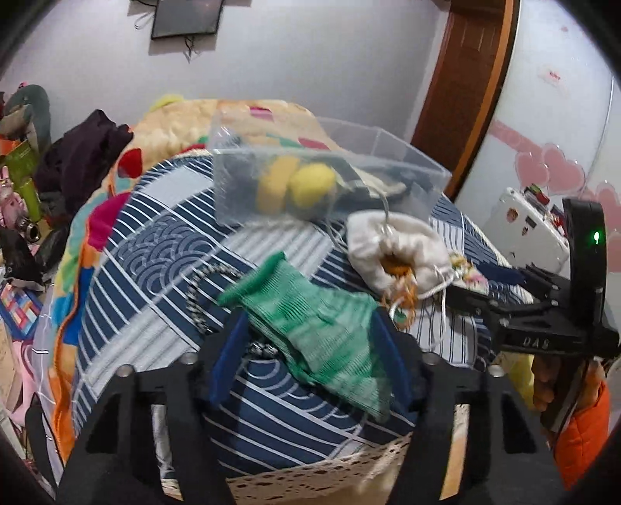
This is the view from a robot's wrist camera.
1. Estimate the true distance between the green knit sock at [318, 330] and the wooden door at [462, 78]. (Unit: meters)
That's roughly 2.301 m.
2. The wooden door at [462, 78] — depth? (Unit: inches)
51.4 in from the camera.
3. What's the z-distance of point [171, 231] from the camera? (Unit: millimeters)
I'd say 177 mm.
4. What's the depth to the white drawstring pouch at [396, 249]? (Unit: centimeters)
Maybe 16.1 cm.
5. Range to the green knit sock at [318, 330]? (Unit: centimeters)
The depth is 11.6 cm.
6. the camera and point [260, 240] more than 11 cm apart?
Yes.
